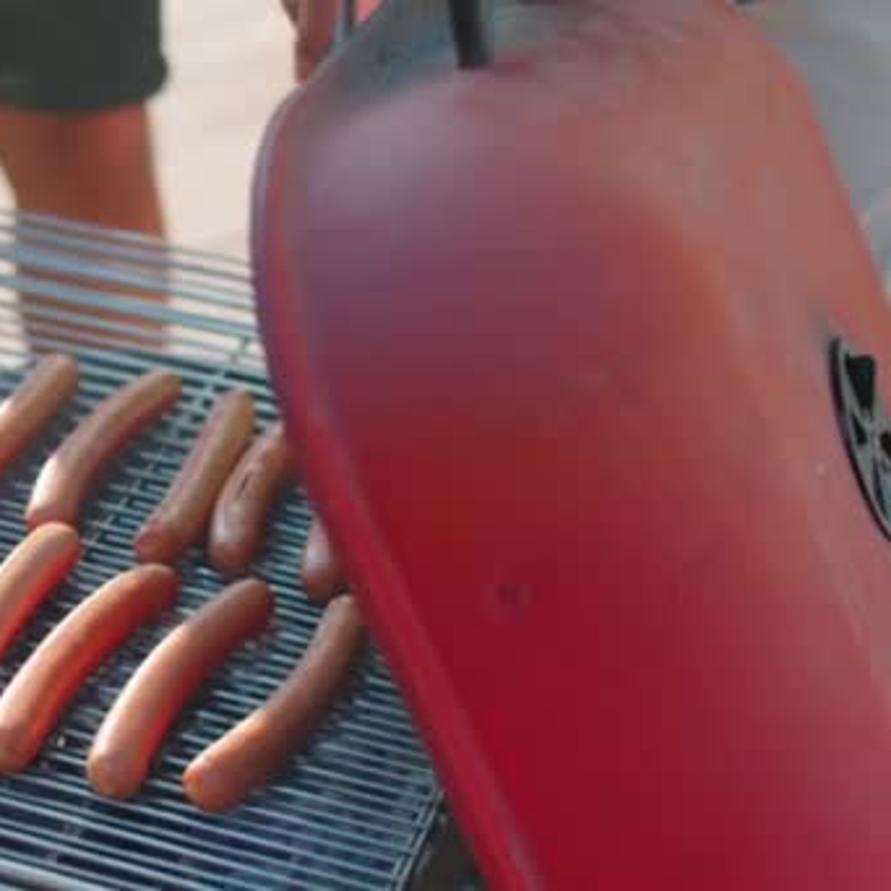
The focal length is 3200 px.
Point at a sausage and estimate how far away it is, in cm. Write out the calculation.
Location: (173, 683)
Opposite edges: (92, 785), (256, 579)
Apparent span = sqrt((256 - 92)^2 + (785 - 579)^2) = 263 px
Real span: about 12.0 cm
Depth = focal length * real span / apparent span = 3200 * 12.0 / 263 = 146.0 cm
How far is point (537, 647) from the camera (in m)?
1.291
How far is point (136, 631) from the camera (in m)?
1.544
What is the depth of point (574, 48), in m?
1.369
